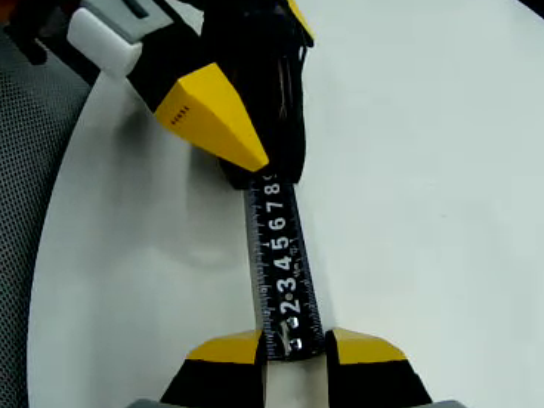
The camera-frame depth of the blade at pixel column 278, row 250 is 13.3 centimeters.
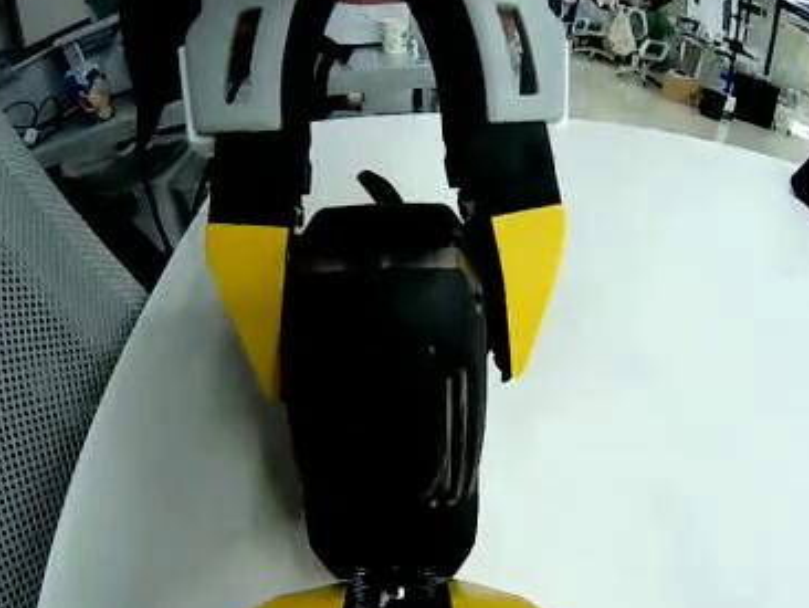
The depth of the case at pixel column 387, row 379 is 9.1 centimeters.
